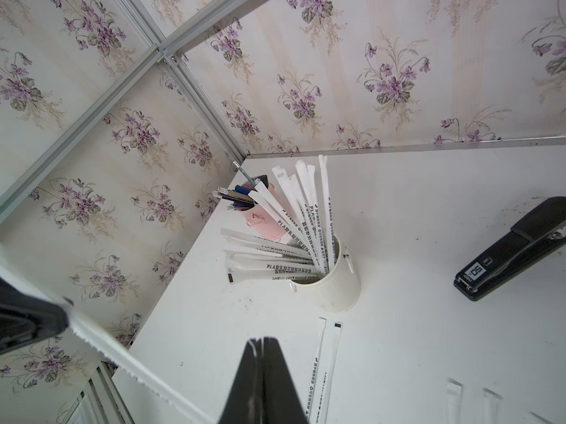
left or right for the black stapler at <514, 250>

right

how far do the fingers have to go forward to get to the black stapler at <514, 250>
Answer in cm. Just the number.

19

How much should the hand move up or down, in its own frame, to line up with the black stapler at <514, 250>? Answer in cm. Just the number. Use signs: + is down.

8

